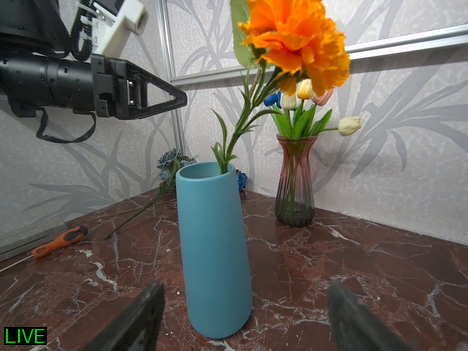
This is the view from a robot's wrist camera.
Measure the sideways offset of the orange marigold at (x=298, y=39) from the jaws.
3.6 cm right
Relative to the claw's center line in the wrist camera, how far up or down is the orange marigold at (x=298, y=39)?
10.4 cm up
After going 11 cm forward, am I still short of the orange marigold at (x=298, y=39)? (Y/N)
N
